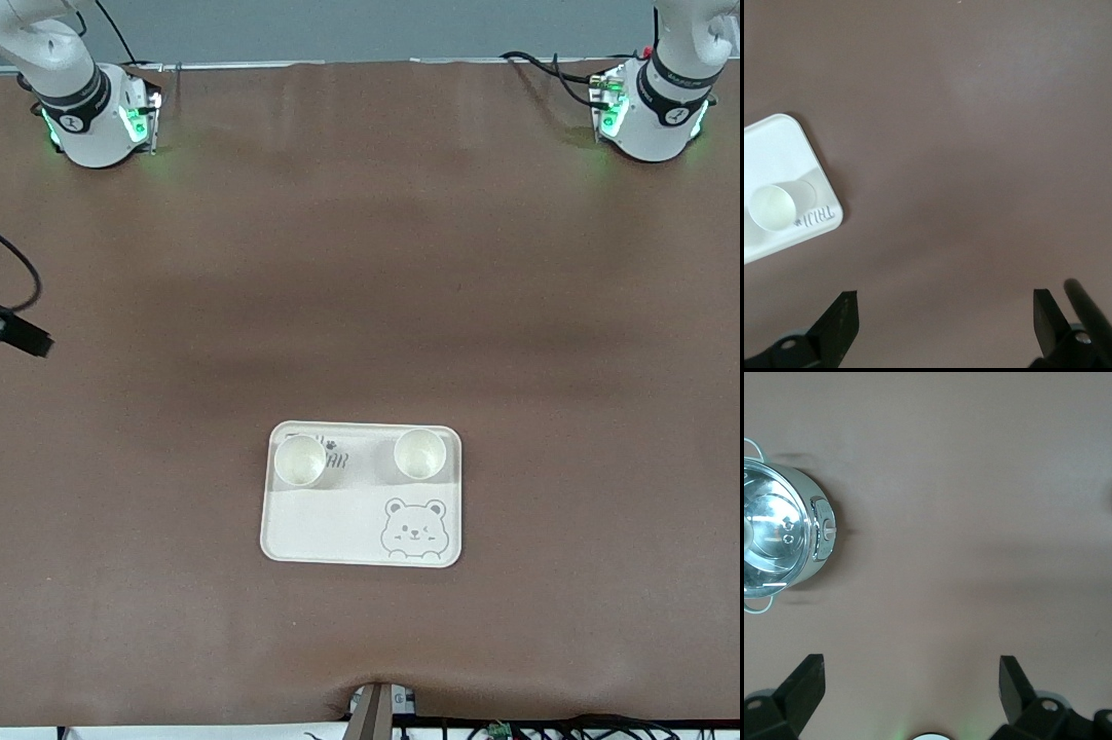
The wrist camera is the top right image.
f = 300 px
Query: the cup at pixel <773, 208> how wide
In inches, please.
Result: 2.7 inches
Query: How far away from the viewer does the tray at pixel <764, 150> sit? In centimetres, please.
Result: 51.9 centimetres
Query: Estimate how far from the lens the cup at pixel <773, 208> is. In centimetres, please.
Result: 48.3 centimetres
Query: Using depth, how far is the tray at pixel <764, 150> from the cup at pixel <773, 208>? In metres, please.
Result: 0.113 metres
